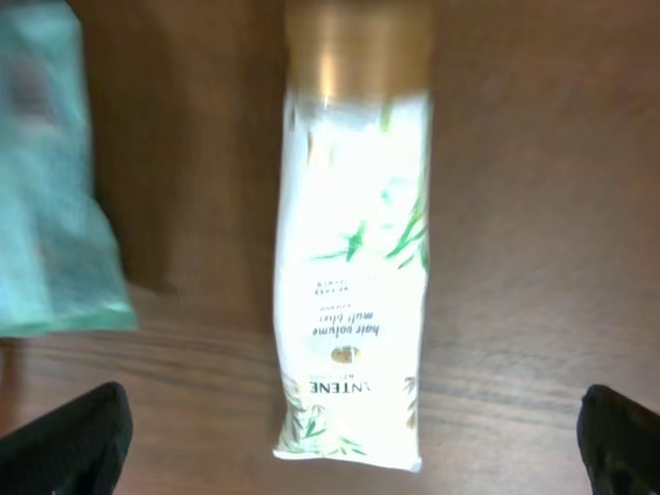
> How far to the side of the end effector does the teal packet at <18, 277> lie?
Maybe 11.2cm to the left.
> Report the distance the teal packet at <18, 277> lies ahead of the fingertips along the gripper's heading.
The teal packet at <18, 277> is 5.8cm ahead.
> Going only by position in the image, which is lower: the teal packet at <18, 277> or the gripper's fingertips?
In the image, the gripper's fingertips appear lower than the teal packet at <18, 277>.
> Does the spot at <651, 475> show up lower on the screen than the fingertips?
Yes.
